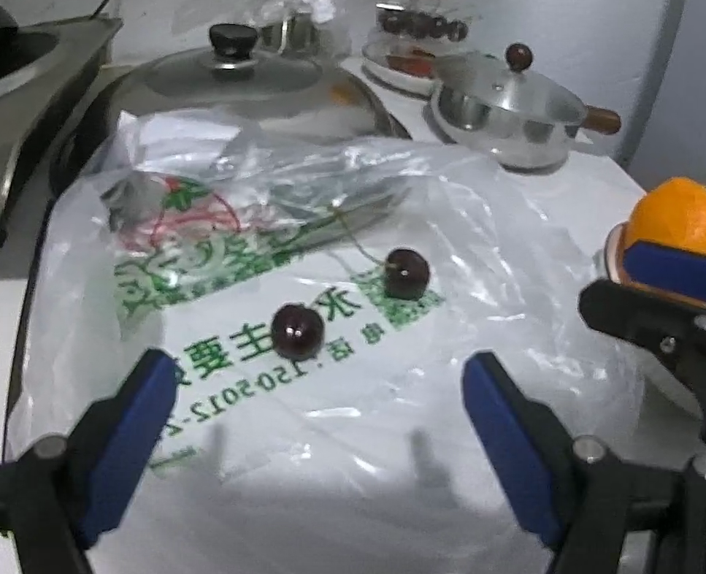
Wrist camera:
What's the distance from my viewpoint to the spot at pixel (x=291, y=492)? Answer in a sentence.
The camera is separated from the spot at pixel (x=291, y=492) by 17.6 centimetres.

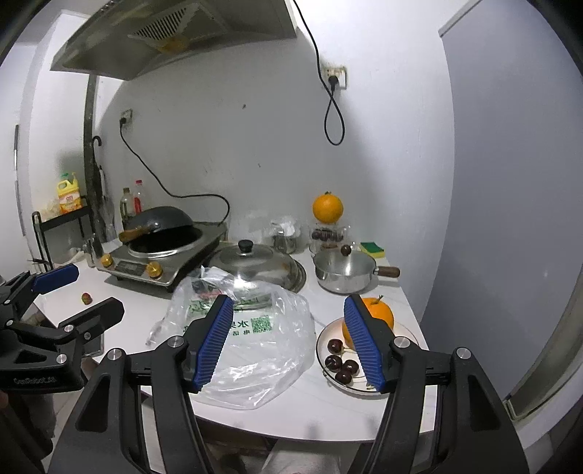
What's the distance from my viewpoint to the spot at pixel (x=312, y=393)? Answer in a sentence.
The camera is separated from the spot at pixel (x=312, y=393) by 28.5 centimetres.

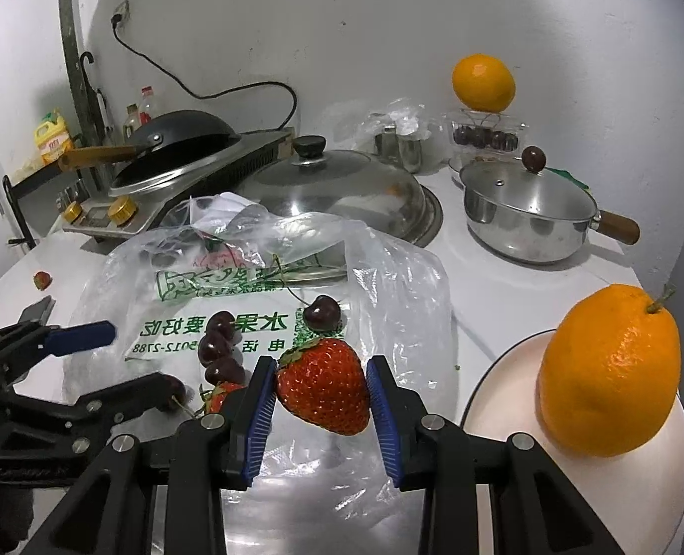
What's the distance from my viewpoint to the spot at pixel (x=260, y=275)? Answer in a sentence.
The camera is separated from the spot at pixel (x=260, y=275) by 28.3 centimetres.

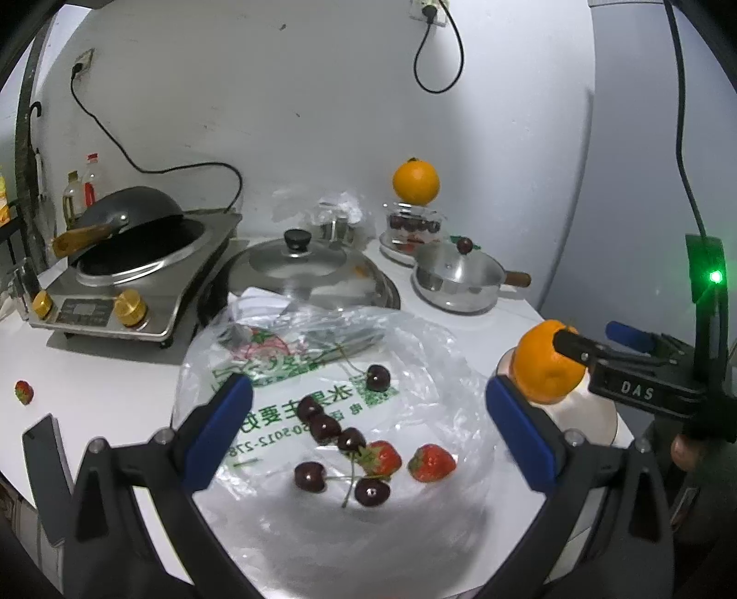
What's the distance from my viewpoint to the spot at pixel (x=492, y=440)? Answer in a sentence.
The camera is separated from the spot at pixel (x=492, y=440) by 21.8 centimetres.

